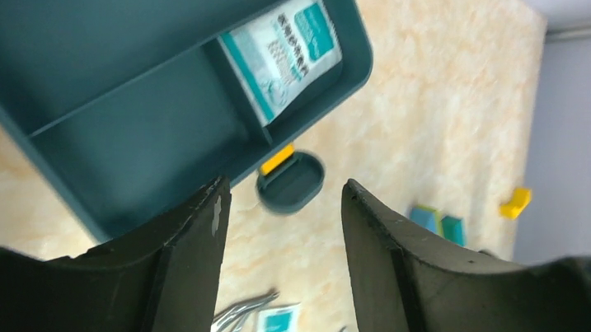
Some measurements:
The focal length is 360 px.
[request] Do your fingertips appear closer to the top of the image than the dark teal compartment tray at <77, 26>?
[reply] no
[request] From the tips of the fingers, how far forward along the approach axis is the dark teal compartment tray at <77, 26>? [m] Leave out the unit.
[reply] 0.077
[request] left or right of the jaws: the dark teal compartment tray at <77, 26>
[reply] left
